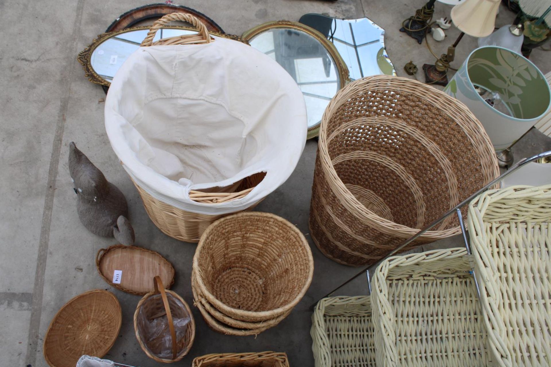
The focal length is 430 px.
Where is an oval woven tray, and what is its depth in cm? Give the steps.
Position in the image: (134, 268)
Edge pixels: (96, 260), (173, 276)
Size in pixels = √((173 − 96)² + (276 − 260)²) = 79 px
True size ≈ 22.7 cm
Depth = focal length × true size / size in pixels = 430 × 22.7 / 79 = 123.6 cm
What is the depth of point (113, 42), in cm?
150.5
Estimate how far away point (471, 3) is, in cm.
127.7
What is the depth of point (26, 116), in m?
1.437
